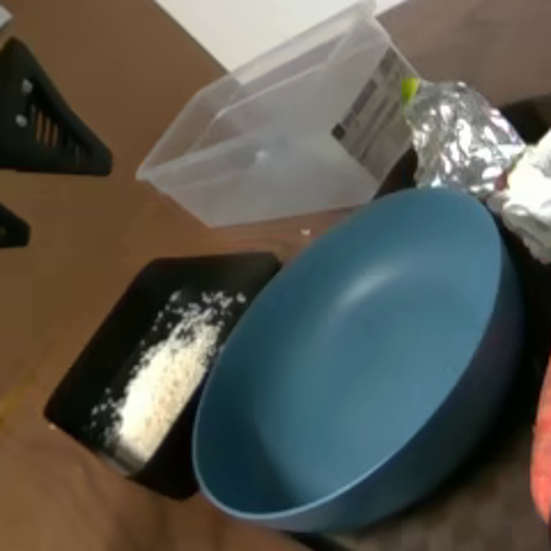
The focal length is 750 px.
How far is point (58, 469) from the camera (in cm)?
69.9
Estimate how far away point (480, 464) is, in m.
0.316
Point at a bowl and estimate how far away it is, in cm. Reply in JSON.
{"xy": [368, 361], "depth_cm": 42.2}
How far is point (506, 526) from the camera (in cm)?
28.8
